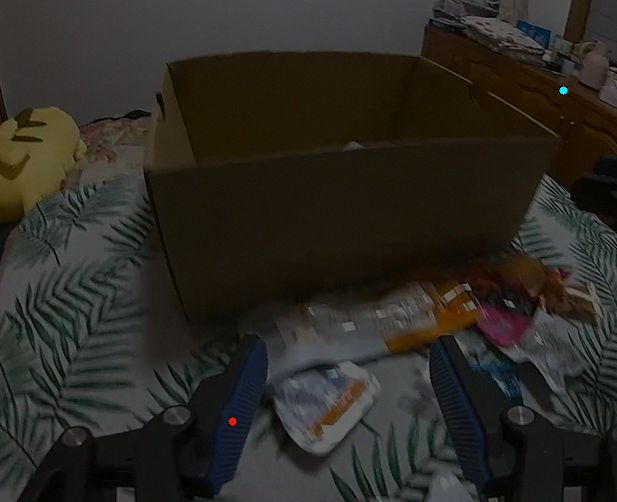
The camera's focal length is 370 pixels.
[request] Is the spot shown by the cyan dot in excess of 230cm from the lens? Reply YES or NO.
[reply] NO.
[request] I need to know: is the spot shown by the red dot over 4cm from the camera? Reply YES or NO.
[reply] YES.
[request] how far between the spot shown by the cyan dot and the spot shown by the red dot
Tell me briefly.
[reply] It's about 168.6cm.
